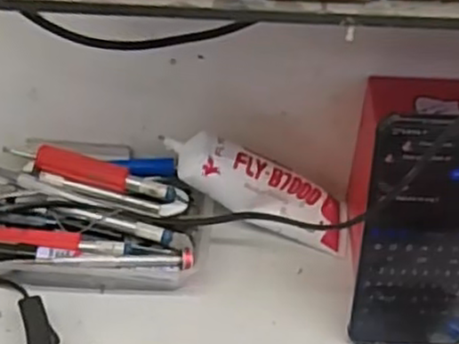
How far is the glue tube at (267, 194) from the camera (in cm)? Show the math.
Opposite edges: (163, 140), (339, 220)
Actual size ~ 14.3 cm
Size in pixels = sqrt((339 - 163)**2 + (220 - 140)**2) = 193 px
Focal length ~ 700 px
Depth = focal length * actual size / size in pixels = 700 * 14.3 / 193 = 51.9 cm
